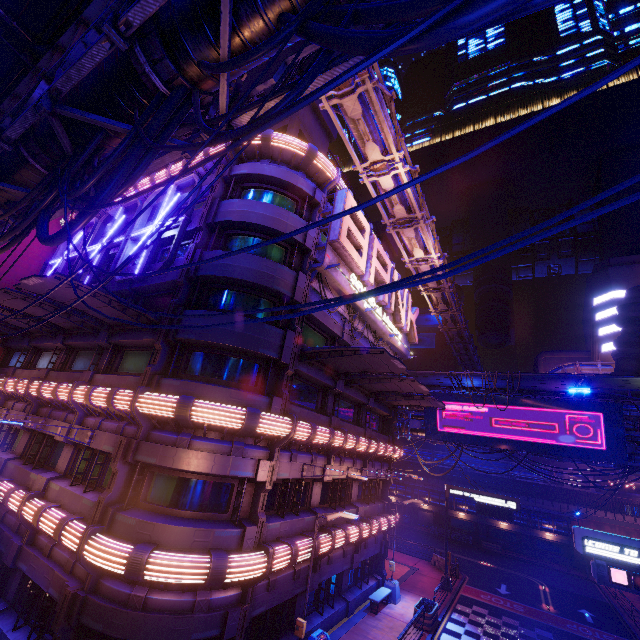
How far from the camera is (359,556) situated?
19.4 meters

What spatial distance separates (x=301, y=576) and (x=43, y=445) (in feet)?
45.3

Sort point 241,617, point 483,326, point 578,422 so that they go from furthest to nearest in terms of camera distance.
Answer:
point 483,326, point 578,422, point 241,617

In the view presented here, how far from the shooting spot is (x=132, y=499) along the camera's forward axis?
459 inches

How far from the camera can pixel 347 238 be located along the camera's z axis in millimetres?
17734

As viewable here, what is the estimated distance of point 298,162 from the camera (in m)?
17.1

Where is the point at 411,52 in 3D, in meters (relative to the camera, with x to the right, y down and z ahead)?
(0.84, -2.44, 2.92)

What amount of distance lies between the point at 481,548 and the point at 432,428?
22.7 meters

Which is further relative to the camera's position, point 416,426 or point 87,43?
point 416,426

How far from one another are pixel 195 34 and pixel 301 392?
1421 centimetres

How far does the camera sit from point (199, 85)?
580 centimetres

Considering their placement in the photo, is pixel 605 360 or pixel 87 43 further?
pixel 605 360

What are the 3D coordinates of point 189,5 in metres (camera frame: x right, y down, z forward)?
(-1.97, -4.75, 4.83)

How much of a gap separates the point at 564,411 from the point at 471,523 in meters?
28.9

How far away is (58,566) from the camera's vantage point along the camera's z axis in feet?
38.5

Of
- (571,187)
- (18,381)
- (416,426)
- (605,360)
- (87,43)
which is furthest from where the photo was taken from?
(571,187)

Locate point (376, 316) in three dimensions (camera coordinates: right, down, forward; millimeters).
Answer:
(3791, -235, 21469)

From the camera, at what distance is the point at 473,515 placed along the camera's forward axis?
1732 inches

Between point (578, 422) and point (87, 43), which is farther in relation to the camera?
point (578, 422)

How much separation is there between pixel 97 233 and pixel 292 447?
65.7ft

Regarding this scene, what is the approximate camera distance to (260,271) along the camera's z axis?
1439 centimetres

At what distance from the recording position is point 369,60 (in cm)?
271

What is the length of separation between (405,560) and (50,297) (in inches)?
1354
